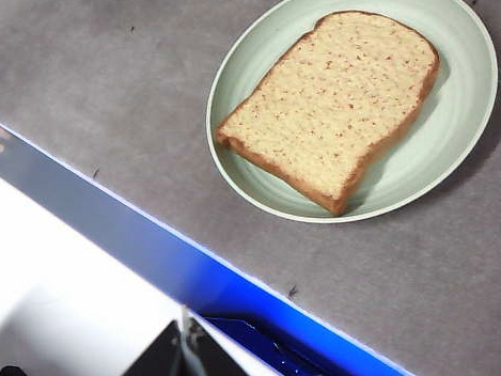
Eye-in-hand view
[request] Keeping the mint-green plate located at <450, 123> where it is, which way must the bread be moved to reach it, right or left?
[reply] right
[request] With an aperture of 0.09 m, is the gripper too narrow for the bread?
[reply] yes
